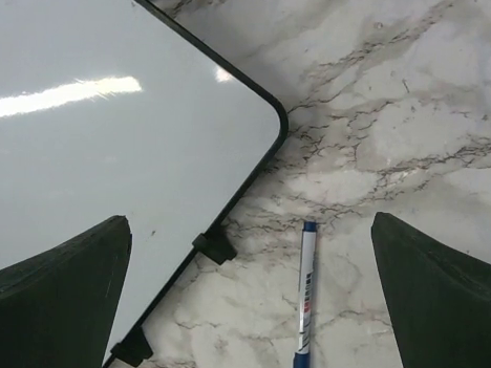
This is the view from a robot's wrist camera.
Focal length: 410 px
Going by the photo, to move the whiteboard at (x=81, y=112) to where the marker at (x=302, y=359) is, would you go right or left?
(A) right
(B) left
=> A
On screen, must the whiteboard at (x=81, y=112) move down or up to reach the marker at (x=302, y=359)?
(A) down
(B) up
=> A
